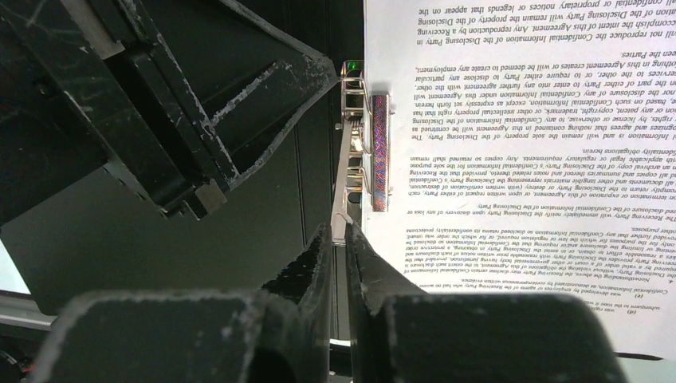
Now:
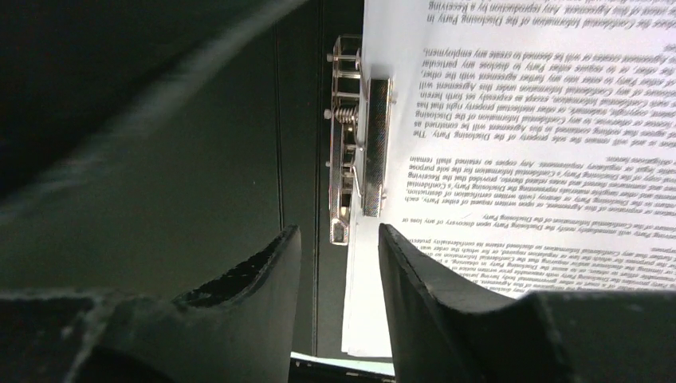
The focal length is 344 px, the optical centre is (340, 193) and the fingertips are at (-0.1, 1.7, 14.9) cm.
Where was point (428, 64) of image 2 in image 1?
[420, 79]
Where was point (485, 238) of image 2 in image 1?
[482, 225]
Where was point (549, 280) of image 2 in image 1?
[542, 261]
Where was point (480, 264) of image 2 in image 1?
[479, 249]
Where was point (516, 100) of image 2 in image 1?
[498, 105]
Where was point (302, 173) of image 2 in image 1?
[318, 176]
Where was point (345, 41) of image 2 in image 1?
[350, 65]
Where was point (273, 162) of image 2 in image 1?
[294, 168]
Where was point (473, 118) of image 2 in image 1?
[462, 122]
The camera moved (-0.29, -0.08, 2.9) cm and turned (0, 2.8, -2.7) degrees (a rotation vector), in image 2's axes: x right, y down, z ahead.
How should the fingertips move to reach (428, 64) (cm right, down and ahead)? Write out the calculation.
Same point in image 1: (420, 79)
Lens distortion: small
Corrected for the turn = (420, 79) rotated by (0, -2.8, 2.7) degrees = (408, 84)
Shift in x = 408 - 428 = -20 px
Pixels from centre = 408 - 340 = 68 px
Depth = (focal length * move right - pixels from centre * move ahead) / shift = (344 * (-0.29) - 68 * 2.9) / (-20) = (-99.76 - 197.2) / (-20) = -296.96 / (-20) = 14.8 cm
Right of the camera = (x - centre x) * depth / focal length = (428 - 340) * 14.8 / 344 = 3.8 cm
Down from the camera = (y - centre y) * depth / focal length = (64 - 193) * 14.8 / 344 = -5.5 cm
Offset = (right, down, depth) - fingertips = (3.8, -5.5, 14.8) - (-0.1, 1.7, 14.9) = (3.9, -7.2, -0.1) cm
Would the fingertips close on that exact spot? no
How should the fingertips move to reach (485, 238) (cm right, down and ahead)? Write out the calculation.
Same point in image 1: (482, 225)
Lens distortion: small
Corrected for the turn = (482, 225) rotated by (0, -2.8, 2.7) degrees = (461, 231)
Shift in x = 461 - 485 = -24 px
Pixels from centre = 461 - 340 = 121 px
Depth = (focal length * move right - pixels from centre * move ahead) / shift = (344 * (-0.29) - 121 * 2.9) / (-24) = (-99.76 - 350.9) / (-24) = -450.66 / (-24) = 18.8 cm
Right of the camera = (x - centre x) * depth / focal length = (485 - 340) * 18.8 / 344 = 7.9 cm
Down from the camera = (y - centre y) * depth / focal length = (238 - 193) * 18.8 / 344 = 2.5 cm
Offset = (right, down, depth) - fingertips = (7.9, 2.5, 18.8) - (-0.1, 1.7, 14.9) = (8.0, 0.8, 3.9) cm
Would the fingertips close on that exact spot? no
